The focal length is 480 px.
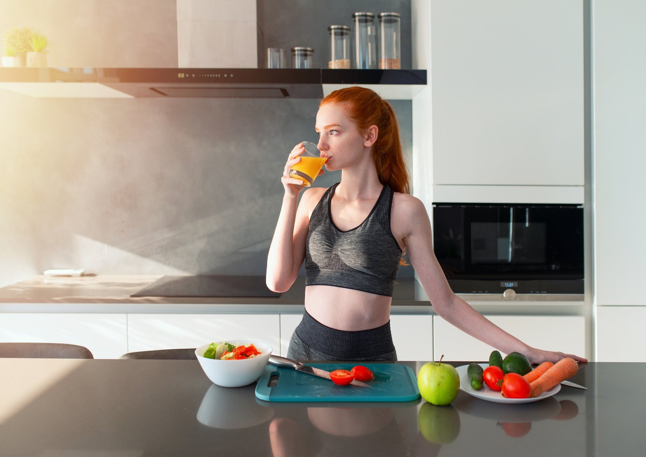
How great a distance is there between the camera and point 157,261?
9.11 feet

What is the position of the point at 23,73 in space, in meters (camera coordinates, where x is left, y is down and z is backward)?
(1.42, -0.74, -2.28)

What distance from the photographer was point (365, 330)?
136cm

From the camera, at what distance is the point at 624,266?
212 centimetres

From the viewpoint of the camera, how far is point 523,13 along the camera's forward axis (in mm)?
2102

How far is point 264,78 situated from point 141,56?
0.96 metres

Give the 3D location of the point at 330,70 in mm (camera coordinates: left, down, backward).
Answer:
(-36, -719, -2191)

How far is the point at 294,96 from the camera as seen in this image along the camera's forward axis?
100 inches

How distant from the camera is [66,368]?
3.63ft

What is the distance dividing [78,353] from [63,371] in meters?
0.26

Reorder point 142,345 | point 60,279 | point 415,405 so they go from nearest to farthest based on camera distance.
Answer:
1. point 415,405
2. point 142,345
3. point 60,279

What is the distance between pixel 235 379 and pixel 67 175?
2266 millimetres

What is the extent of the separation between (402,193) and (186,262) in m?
1.67

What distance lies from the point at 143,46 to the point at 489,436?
2696mm

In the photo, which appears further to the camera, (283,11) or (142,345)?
(283,11)

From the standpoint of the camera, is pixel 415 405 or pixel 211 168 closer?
pixel 415 405

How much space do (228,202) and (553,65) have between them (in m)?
1.78

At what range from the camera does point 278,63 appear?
7.93ft

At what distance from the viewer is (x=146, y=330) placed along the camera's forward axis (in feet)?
7.04

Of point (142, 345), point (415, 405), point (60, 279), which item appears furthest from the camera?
point (60, 279)

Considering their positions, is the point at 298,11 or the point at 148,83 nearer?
the point at 148,83

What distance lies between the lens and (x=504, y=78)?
211 centimetres

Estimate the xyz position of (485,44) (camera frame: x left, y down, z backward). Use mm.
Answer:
(-711, -802, -2105)
